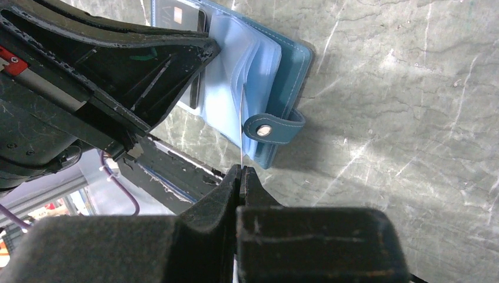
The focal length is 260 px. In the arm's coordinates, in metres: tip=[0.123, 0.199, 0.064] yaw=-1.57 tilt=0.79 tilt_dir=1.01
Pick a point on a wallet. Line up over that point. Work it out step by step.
Wallet: pixel (253, 76)
Where the gripper would land: (296, 138)
Error right in the picture: about -0.025 m
Error up in the picture: about 0.044 m
Picture right, in the arm's axes = (cos(yaw), sin(yaw)) = (cos(-1.57), sin(-1.57)) = (0.001, -1.000)
Picture up, in the arm's axes = (-sin(yaw), cos(yaw)) = (1.000, 0.001)
Move = error right * picture right + error up * picture up = -0.025 * (0.001, -1.000) + 0.044 * (1.000, 0.001) = (0.044, 0.025) m
Target = tip + move = (0.123, 0.199) + (0.044, 0.025) = (0.167, 0.224) m
Distance to move = sqrt(0.044^2 + 0.025^2) = 0.051 m
Lined up before moving (within 0.02 m)? 0.051 >= 0.02, so no
